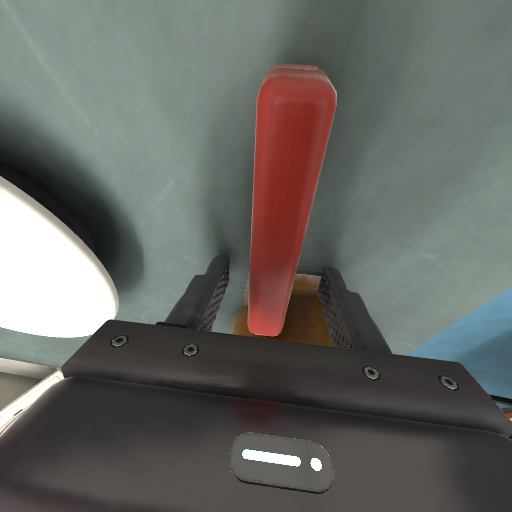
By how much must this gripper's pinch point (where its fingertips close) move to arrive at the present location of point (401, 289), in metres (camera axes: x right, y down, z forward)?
(0.092, 0.012, 0.011)

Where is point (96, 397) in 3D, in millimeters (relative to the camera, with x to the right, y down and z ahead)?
(-35, 31, 53)

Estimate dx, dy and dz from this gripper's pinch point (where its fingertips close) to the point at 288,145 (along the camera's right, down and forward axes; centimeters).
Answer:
(-0.3, -4.4, -9.4)

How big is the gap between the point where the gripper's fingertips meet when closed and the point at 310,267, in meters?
0.026

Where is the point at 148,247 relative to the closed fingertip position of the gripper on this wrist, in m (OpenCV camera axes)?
(-0.088, -0.018, 0.008)

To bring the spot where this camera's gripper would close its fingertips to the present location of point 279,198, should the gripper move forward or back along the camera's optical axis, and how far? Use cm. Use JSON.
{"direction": "back", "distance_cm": 8.2}

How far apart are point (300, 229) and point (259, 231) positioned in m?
0.015

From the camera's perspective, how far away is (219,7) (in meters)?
0.084

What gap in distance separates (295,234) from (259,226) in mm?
14

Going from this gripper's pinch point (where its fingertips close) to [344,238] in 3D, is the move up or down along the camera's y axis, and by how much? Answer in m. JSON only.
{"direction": "up", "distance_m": 0.023}

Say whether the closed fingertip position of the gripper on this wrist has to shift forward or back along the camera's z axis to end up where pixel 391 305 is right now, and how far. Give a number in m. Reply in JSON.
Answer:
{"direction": "forward", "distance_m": 0.024}

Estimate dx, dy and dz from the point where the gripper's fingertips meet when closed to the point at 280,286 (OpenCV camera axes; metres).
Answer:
(-0.001, 0.002, -0.050)

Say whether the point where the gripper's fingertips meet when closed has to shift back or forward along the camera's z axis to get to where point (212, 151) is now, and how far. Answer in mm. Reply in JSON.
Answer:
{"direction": "back", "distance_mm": 44}

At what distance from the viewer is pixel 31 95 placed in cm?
11.0

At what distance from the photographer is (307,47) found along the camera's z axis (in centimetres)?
8.9

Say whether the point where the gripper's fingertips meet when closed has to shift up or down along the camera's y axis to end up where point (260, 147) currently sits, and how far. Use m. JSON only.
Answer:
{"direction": "up", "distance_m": 0.045}

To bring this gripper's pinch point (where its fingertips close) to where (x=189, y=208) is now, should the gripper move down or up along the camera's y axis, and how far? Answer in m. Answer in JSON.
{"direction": "up", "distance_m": 0.041}

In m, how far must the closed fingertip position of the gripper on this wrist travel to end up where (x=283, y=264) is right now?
0.061

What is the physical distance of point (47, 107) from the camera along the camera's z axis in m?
0.113

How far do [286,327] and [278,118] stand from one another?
13.1 cm
